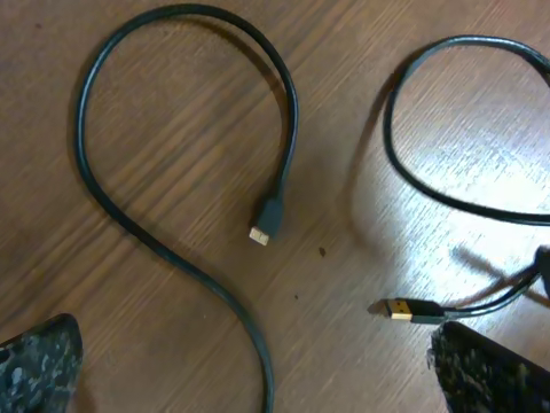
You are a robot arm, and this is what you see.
[request] Point to a plug, then give the depth in centimeters.
[reply] x=266, y=221, 21 centimeters
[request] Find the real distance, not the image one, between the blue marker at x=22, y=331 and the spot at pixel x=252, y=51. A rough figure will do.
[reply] I'd need a view that shows the blue marker, and this one doesn't.
